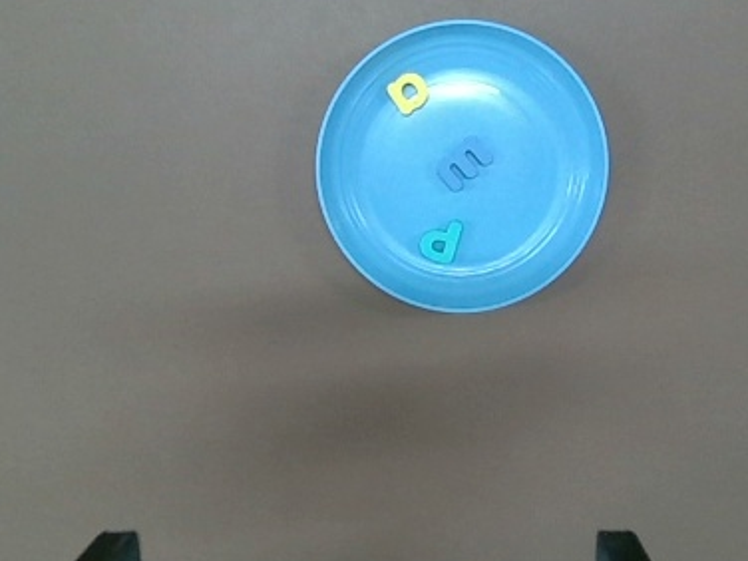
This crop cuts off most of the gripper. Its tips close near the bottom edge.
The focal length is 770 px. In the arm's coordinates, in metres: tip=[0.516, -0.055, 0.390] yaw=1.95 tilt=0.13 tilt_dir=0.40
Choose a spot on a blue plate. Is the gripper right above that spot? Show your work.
Blue plate: at (460, 148)
Where the gripper would land: (403, 228)
Offset right in the image ≈ 0.040 m
Offset up in the image ≈ 0.054 m
Image right, in the arm's axes = (cos(yaw), sin(yaw)) = (cos(1.95), sin(1.95)) = (-0.370, 0.929)
Image up, in the arm's axes = (-sin(yaw), cos(yaw)) = (-0.929, -0.370)
Move = offset right × image right + offset up × image up = 0.040 × (-0.370, 0.929) + 0.054 × (-0.929, -0.370) = (-0.065, 0.017) m
New position = tip + move = (0.516, -0.055) + (-0.065, 0.017) = (0.451, -0.038) m
Length of the move = √((-0.065)² + 0.017²) = 0.067 m
Lined up (within 0.02 m)? 0.067 ≥ 0.02, so no
